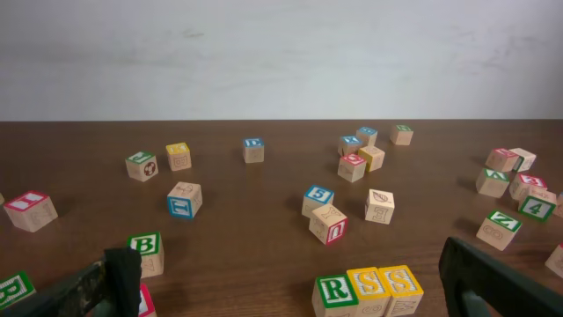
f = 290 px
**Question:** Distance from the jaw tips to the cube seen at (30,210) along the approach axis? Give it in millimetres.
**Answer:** 180

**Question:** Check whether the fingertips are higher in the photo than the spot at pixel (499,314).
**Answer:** yes

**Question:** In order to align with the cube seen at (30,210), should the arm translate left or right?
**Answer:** left

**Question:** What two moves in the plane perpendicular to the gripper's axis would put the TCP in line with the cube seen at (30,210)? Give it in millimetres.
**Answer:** 274 left, then 113 down

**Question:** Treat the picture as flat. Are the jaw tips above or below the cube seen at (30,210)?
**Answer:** below

